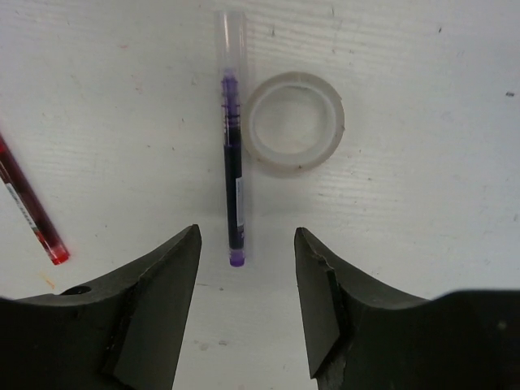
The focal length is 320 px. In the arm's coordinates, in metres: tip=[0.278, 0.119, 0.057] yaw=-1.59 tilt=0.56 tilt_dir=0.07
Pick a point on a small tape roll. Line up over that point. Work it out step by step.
Small tape roll: pixel (304, 160)
Spot straight below the gripper: (254, 203)
Offset right in the image ~ 0.028 m
Offset up in the image ~ 0.029 m
Image right, in the arm's axes = (cos(yaw), sin(yaw)) = (cos(-1.59), sin(-1.59)) = (-0.019, -1.000)
Image up, in the arm's axes = (-sin(yaw), cos(yaw)) = (1.000, -0.019)
Move = offset right * image right + offset up * image up = 0.028 * (-0.019, -1.000) + 0.029 * (1.000, -0.019) = (0.028, -0.029) m
New position = tip + move = (0.278, 0.119) + (0.028, -0.029) = (0.306, 0.090) m
Distance to move = sqrt(0.028**2 + (-0.029)**2) = 0.040 m
Lined up already (within 0.02 m)? 0.040 >= 0.02, so no
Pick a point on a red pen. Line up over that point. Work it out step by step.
Red pen: pixel (11, 175)
Spot straight below the gripper: (254, 203)
Offset right in the image ~ -0.142 m
Offset up in the image ~ 0.017 m
Image right, in the arm's axes = (cos(yaw), sin(yaw)) = (cos(-1.59), sin(-1.59)) = (-0.019, -1.000)
Image up, in the arm's axes = (-sin(yaw), cos(yaw)) = (1.000, -0.019)
Move = offset right * image right + offset up * image up = -0.142 * (-0.019, -1.000) + 0.017 * (1.000, -0.019) = (0.020, 0.142) m
New position = tip + move = (0.278, 0.119) + (0.020, 0.142) = (0.298, 0.261) m
Distance to move = sqrt(0.020**2 + 0.142**2) = 0.143 m
Lined up already (within 0.02 m)? 0.143 >= 0.02, so no
